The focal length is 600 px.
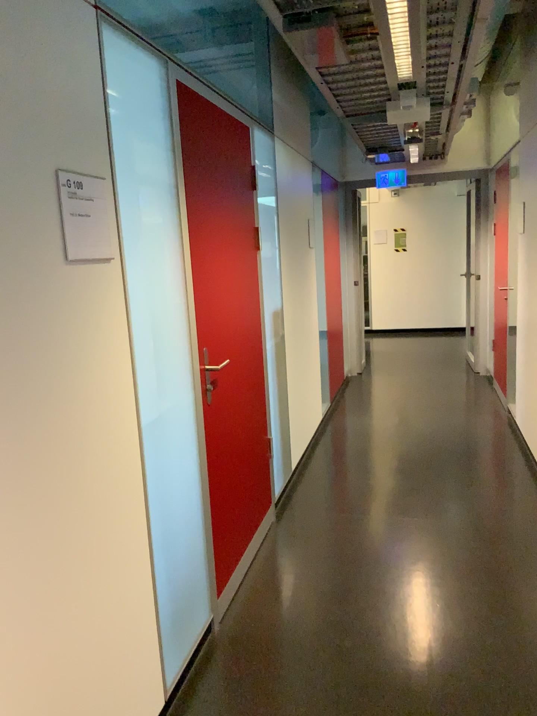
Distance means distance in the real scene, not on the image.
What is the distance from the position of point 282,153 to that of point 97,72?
86.9 inches

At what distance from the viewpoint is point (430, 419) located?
4980 millimetres

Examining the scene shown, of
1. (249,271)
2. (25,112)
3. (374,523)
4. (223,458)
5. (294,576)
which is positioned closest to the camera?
(25,112)

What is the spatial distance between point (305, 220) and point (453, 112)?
1265 millimetres

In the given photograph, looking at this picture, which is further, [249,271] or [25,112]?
[249,271]

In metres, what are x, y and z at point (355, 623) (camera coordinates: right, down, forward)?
(0.35, 1.09, 2.40)

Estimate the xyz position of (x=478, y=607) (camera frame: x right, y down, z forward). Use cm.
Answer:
(87, 106, 247)

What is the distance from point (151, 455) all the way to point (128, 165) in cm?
89

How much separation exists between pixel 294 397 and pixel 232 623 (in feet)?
5.87

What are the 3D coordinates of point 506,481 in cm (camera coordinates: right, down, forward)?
(142, 78, 356)

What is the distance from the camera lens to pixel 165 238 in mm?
1936

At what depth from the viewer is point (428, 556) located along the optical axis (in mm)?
2879

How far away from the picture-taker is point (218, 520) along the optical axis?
2.46 metres

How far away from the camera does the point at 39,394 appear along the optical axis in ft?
4.32

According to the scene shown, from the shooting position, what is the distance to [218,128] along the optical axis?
2.57 metres

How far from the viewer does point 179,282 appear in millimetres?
2012

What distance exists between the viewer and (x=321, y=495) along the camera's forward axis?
12.1 ft

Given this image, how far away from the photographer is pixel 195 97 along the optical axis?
7.55 feet

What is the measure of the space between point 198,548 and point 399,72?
7.14 ft

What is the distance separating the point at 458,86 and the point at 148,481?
104 inches

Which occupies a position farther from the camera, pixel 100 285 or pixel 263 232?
pixel 263 232

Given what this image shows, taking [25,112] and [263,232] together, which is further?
[263,232]

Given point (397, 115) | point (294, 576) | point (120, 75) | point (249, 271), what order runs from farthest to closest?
point (397, 115) → point (249, 271) → point (294, 576) → point (120, 75)
